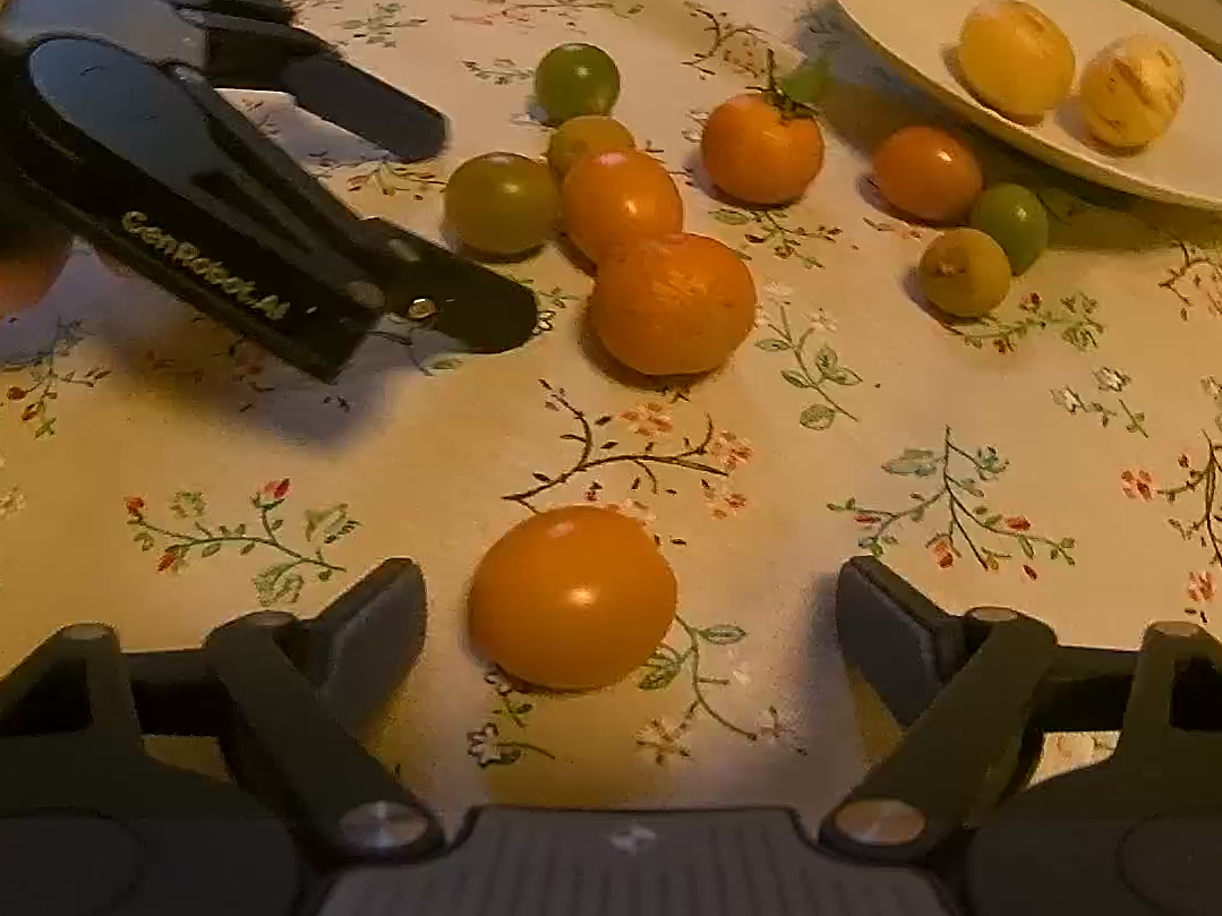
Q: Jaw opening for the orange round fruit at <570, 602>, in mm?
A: 36 millimeters
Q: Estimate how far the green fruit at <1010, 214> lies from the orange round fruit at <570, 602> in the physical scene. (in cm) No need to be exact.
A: 19 centimeters
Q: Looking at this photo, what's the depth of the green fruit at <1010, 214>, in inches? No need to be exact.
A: 9 inches
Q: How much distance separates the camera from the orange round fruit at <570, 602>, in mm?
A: 134 millimeters
